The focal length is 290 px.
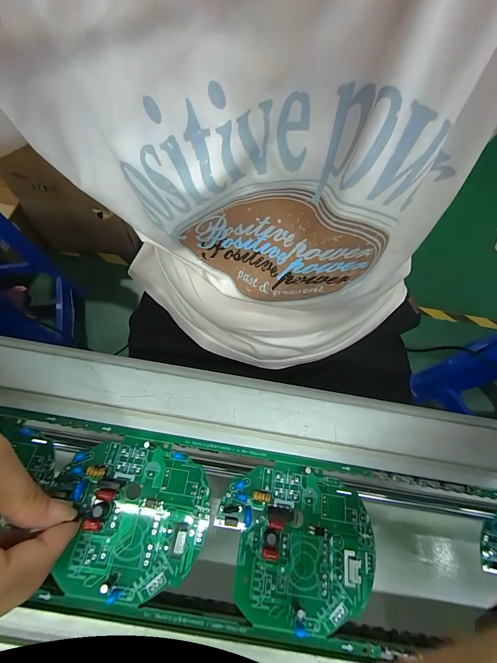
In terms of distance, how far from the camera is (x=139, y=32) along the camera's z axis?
0.450ft

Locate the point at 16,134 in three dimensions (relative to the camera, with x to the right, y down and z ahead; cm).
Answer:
(-16.7, -14.2, 21.0)

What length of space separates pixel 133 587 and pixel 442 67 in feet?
0.956

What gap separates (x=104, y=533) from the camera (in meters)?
0.176

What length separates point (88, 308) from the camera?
1076 millimetres

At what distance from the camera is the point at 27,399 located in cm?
20.0

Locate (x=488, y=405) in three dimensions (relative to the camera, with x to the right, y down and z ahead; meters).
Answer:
(0.837, 0.257, 1.019)

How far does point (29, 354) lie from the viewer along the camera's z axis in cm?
21.2

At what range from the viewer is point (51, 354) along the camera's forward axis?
0.699 ft

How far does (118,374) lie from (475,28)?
24.9 centimetres

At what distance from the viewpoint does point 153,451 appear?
20.0 cm

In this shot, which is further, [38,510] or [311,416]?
[311,416]

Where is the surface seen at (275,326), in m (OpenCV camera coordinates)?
(0.029, -0.005, 0.307)

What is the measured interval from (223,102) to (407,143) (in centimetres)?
9.7

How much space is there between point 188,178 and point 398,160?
0.112m

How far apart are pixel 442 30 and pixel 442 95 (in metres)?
0.020

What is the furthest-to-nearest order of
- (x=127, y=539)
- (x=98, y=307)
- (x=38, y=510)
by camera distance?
(x=98, y=307)
(x=127, y=539)
(x=38, y=510)

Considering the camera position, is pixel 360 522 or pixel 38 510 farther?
pixel 360 522

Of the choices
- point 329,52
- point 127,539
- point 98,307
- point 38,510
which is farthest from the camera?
point 98,307

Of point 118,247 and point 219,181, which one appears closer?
point 219,181

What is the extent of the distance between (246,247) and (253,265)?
0.016 meters

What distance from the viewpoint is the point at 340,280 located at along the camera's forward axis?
0.220 metres

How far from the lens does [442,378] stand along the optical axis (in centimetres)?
89.2
